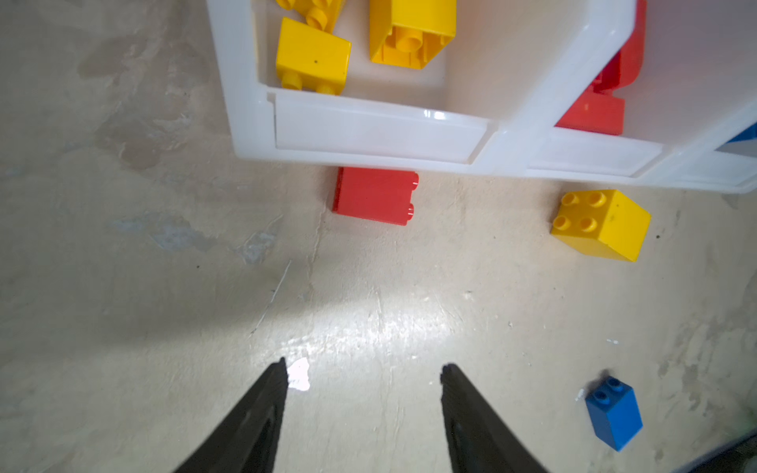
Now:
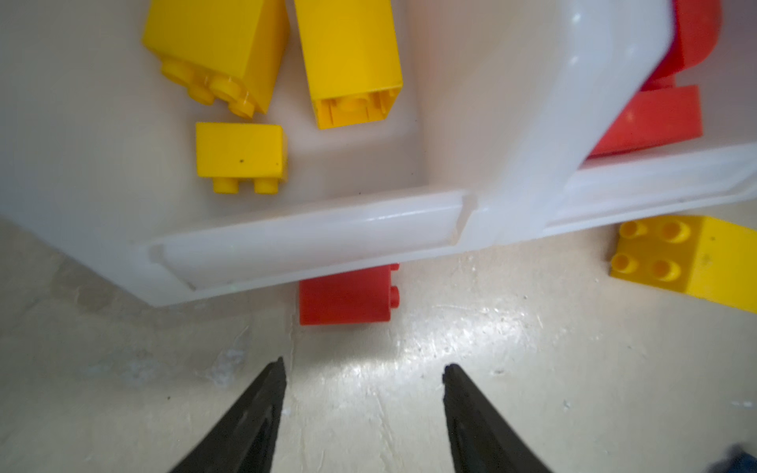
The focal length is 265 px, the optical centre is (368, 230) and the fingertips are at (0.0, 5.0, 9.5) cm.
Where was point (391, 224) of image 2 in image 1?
[437, 130]
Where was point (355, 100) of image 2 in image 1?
[411, 40]
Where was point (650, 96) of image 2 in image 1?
[598, 97]
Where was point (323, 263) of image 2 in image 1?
[377, 153]
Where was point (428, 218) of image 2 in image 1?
[462, 132]
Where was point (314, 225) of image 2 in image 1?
[389, 113]
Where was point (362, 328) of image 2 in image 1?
[376, 236]
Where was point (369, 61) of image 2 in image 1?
[435, 6]
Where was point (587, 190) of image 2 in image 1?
[556, 146]
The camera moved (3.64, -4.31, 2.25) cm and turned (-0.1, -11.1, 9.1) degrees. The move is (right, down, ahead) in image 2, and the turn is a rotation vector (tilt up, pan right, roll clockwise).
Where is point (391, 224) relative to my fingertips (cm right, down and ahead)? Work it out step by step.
Same point in image 1: (437, 130)
Lens distortion: small
Without the rotation = (437, 130) rotated by (0.1, 11.1, -9.1) degrees = (477, 108)
Disparity in y = 108 - 224 = -116 px
Pixels from centre = 108 - 230 = -122 px
Depth = (focal length * move down - pixels from centre * move ahead) / disparity = (265 * (-4.31) - (-122) * 2.25) / (-116) = (-1142.15 - (-274.5)) / (-116) = -867.65 / (-116) = 7.5 cm
Right of the camera = (x - centre x) * depth / focal length = (391 - 368) * 7.5 / 265 = 0.7 cm
Down from the camera = (y - centre y) * depth / focal length = (224 - 230) * 7.5 / 265 = -0.2 cm
Offset = (right, down, depth) - fingertips = (0.7, -0.2, 7.5) - (0.0, 5.0, 9.5) = (0.7, -5.2, -2.0) cm
Between the fingers? no
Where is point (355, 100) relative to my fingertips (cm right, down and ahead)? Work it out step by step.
Same point in image 1: (411, 40)
Lens distortion: small
Without the rotation = (411, 40) rotated by (0.1, 11.1, -9.1) degrees = (433, 23)
Disparity in x = 433 - 355 = 78 px
Pixels from centre = 433 - 368 = 65 px
Depth = (focal length * move right - pixels from centre * move ahead) / disparity = (265 * 3.64 - 65 * 2.25) / 78 = (964.6 - 146.25) / 78 = 818.35 / 78 = 10.5 cm
Right of the camera: about -0.5 cm
Down from the camera: about -4.8 cm
Offset = (right, down, depth) - fingertips = (-0.5, -4.8, 10.5) - (0.0, 5.0, 9.5) = (-0.5, -9.8, 1.0) cm
Between the fingers? no
